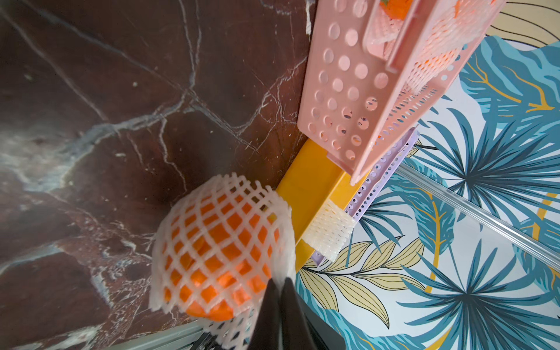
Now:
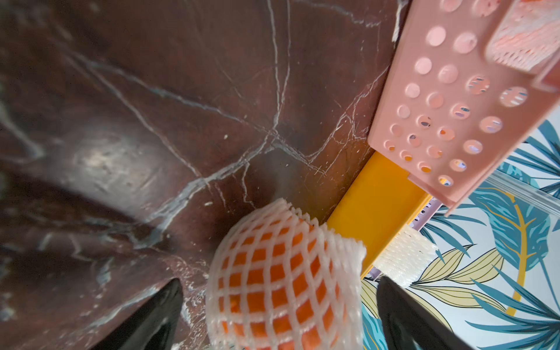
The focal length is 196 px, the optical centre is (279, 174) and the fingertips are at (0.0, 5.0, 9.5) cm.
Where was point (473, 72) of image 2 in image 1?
[358, 61]
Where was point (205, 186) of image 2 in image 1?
[114, 134]
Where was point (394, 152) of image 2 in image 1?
[316, 133]
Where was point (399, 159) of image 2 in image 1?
[319, 140]
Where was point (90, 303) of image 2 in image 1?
out of view
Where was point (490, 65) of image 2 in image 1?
[365, 55]
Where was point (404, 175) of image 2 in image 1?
[324, 154]
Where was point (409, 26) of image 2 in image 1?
[317, 22]
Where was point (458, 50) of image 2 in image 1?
[348, 43]
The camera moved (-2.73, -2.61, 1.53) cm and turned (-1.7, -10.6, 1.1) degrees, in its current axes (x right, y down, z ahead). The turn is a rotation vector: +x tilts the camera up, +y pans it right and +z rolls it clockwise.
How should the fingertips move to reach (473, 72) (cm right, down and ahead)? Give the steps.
Match in image 1: (358, 61)
Lens distortion: small
With the camera's turn undone = (358, 61) rotated by (1.7, 10.6, -1.1) degrees = (404, 39)
Shift in x = 404 − 473 = -69 px
Pixels from centre = 404 − 279 = 125 px
Depth = (focal length × move right − pixels from centre × move ahead) ÷ shift = (196 × (-2.73) − 125 × 1.53) ÷ (-69) = (-535.08 − 191.25) ÷ (-69) = -726.33 ÷ (-69) = 10.5 cm
Right of the camera ≈ 10.4 cm
Down from the camera ≈ -5.2 cm
From the fingertips = (right, down, depth) − fingertips = (10.4, -5.2, 10.5) − (0.0, 5.0, 9.5) = (10.4, -10.2, 1.0) cm
Would closing now pinch that exact spot? no
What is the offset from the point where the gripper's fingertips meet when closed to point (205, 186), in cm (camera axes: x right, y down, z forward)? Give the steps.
Match in image 1: (114, 134)
Lens distortion: small
With the camera's turn undone = (114, 134) rotated by (1.7, 10.6, -1.1) degrees = (167, 136)
Shift in y = 136 − 186 = -50 px
Pixels from centre = 136 − 174 = -38 px
Depth = (focal length × move down − pixels from centre × move ahead) ÷ shift = (196 × (-2.61) − (-38) × 1.53) ÷ (-50) = (-511.56 − (-58.14)) ÷ (-50) = -453.42 ÷ (-50) = 9.1 cm
Right of the camera = (x − centre x) × depth ÷ focal length = (205 − 279) × 9.1 ÷ 196 = -3.4 cm
Down from the camera = (y − centre y) × depth ÷ focal length = (186 − 174) × 9.1 ÷ 196 = 0.6 cm
From the fingertips = (right, down, depth) − fingertips = (-3.4, 0.6, 9.1) − (0.0, 5.0, 9.5) = (-3.4, -4.4, -0.4) cm
Would closing now pinch that exact spot? no
